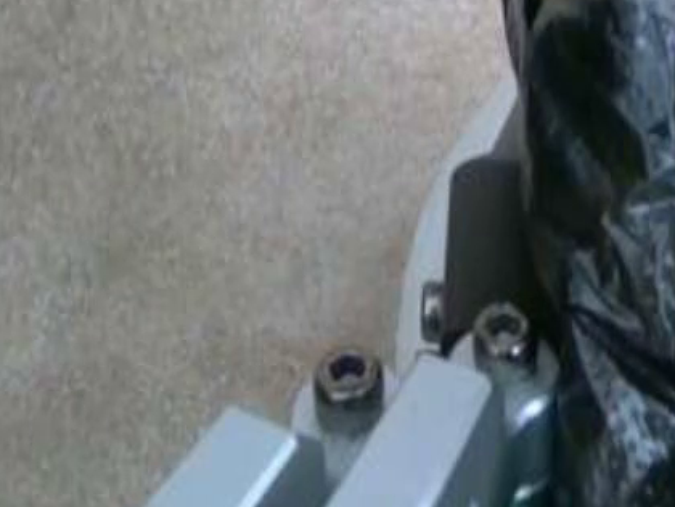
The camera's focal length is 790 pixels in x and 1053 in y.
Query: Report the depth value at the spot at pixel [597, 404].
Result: ~9.5 cm
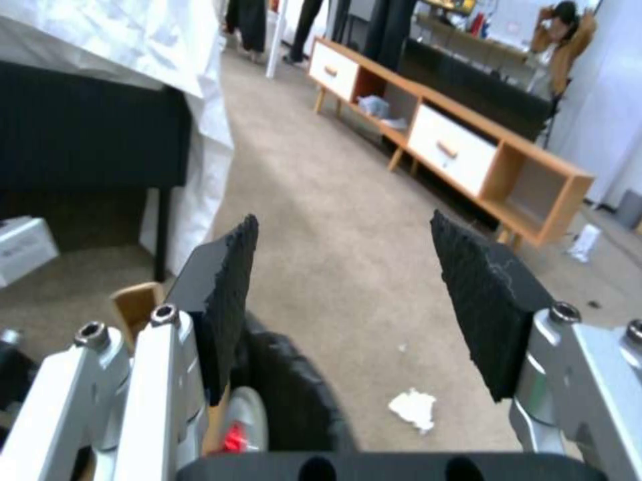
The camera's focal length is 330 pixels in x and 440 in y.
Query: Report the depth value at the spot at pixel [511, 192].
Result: ~168.6 cm
